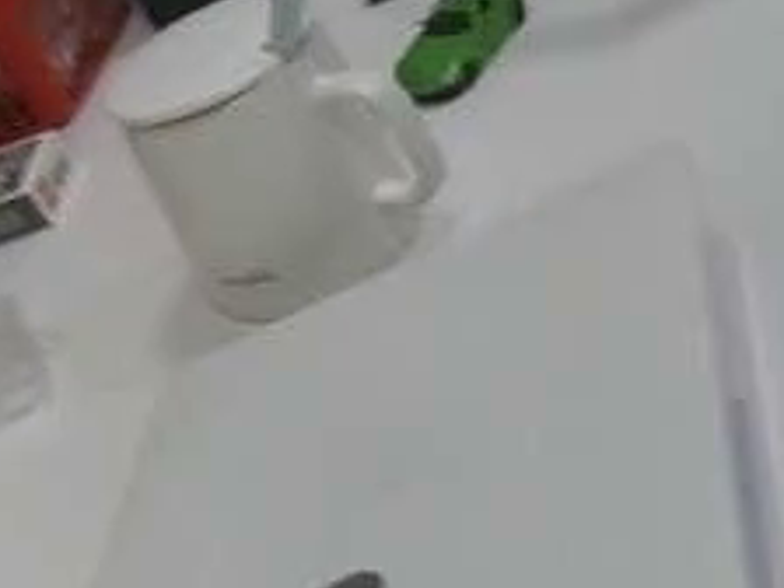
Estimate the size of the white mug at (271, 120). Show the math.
Physical span ≈ 11.8 cm
Edge pixels: (213, 4), (353, 282)
Span in pixels = √((353 − 213)² + (282 − 4)²) = 311 px
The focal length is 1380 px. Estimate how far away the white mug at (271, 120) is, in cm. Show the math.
Distance from the camera = focal length × physical span ÷ span in pixels = 1380 × 11.8 ÷ 311 = 52.4 cm
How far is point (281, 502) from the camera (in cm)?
43.1
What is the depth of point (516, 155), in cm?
55.2
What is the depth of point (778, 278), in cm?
43.8
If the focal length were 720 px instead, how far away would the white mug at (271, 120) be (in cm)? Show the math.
Distance from the camera = focal length × physical span ÷ span in pixels = 720 × 11.8 ÷ 311 = 27.3 cm
